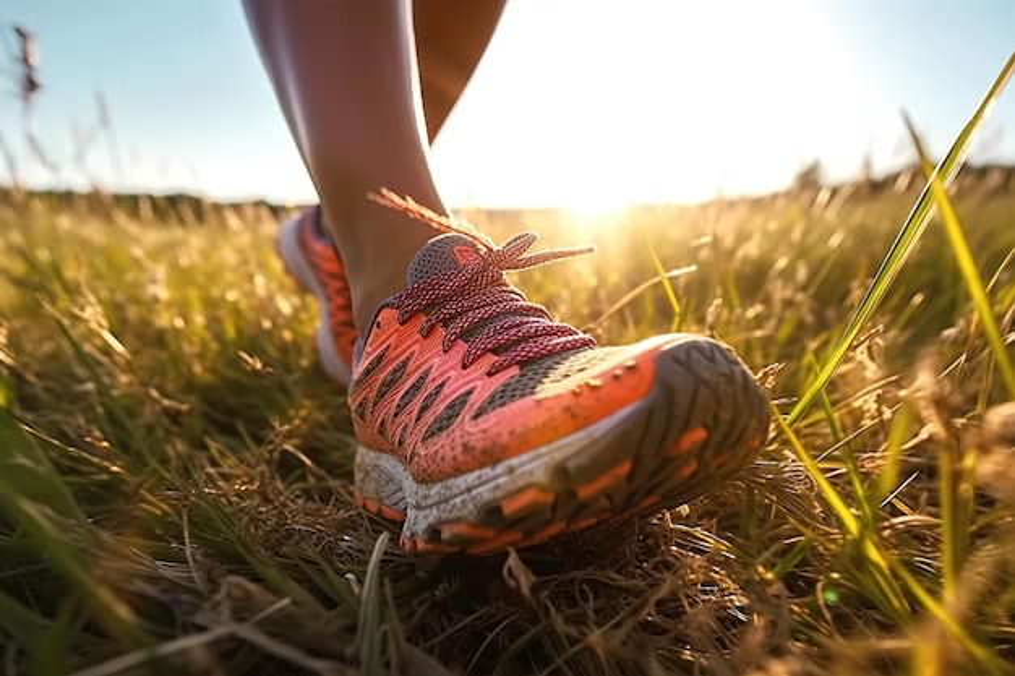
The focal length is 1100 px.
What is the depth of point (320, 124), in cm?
74.0
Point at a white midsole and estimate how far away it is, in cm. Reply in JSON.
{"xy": [472, 483], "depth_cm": 57.0}
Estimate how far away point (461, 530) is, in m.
0.559
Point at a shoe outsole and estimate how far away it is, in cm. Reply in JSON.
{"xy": [589, 462], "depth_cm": 52.7}
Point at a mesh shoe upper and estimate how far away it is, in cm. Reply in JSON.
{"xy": [482, 363], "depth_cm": 63.4}
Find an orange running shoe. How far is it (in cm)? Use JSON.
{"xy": [531, 410], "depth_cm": 56.0}
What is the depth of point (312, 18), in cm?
72.9
